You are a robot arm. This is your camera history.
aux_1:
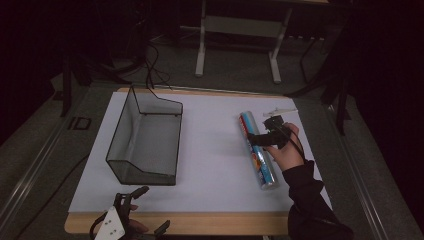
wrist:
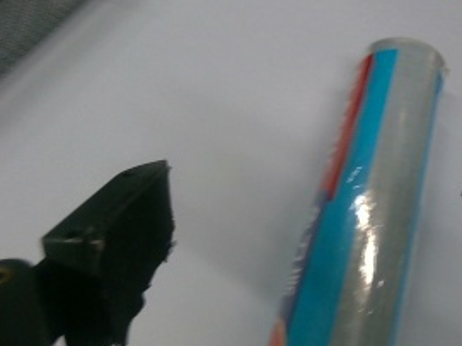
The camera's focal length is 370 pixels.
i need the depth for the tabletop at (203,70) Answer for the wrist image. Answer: about 0.296m
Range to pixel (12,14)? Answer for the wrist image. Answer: about 0.290m
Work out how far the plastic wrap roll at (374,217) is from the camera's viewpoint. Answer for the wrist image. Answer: about 0.173m
